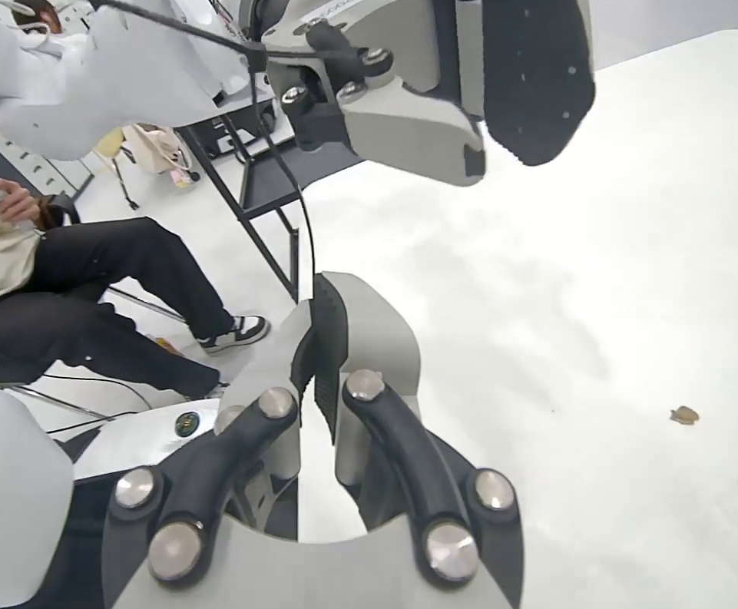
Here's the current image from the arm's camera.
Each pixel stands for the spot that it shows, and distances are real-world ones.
Q1. Length of the straight line joining the point at [250, 440] and the point at [160, 349]?
A1. 760 mm

Q2. Of the point at [250, 440] and the point at [554, 110], which is a longer way from the camera?
A2. the point at [554, 110]

Q3. Tell me the distance from the viewpoint to the point at [316, 453].
A3. 270 mm

Q4. If you measured straight from the point at [465, 422] to the point at [316, 453] with a ruler, what would you get?
A4. 104 mm

Q5. Am I right that the point at [19, 213] is closer to the camera than the point at [465, 422], or not? Reply YES or NO.
A5. NO

Q6. Where along the depth axis is the point at [556, 7], counting from the camera?
A6. 92 mm

Q7. Depth reading at the point at [160, 349]?
A7. 719 mm

Q8. How far is the point at [556, 7] located from the point at [554, 110]?
A8. 27 mm

